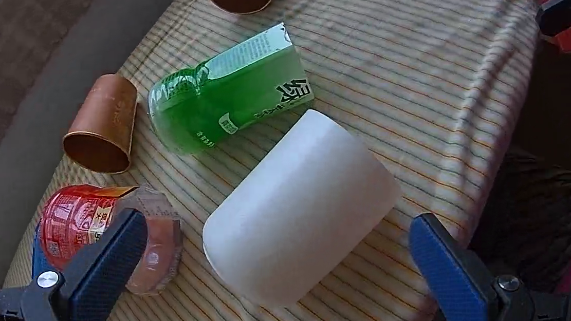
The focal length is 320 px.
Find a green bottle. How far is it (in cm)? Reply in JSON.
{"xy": [257, 78], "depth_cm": 21.0}
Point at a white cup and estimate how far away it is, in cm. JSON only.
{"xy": [320, 192], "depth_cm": 14.2}
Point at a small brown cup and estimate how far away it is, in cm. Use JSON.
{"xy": [106, 127], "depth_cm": 25.5}
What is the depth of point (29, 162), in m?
0.392
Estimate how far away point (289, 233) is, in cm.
14.1
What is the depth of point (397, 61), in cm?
23.6
